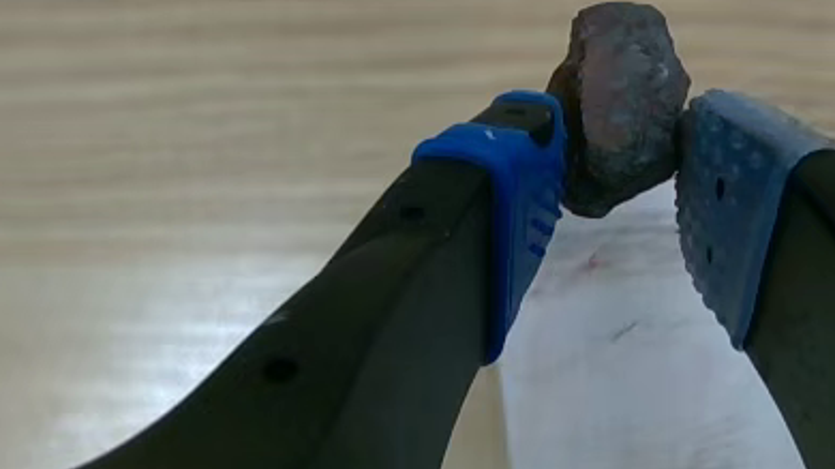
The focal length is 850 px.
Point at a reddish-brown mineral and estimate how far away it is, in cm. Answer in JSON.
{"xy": [619, 108], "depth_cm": 14.3}
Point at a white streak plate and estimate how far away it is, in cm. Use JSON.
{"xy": [660, 446], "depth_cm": 16.6}
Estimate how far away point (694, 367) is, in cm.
16.2
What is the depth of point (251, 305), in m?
0.19
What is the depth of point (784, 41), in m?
0.16
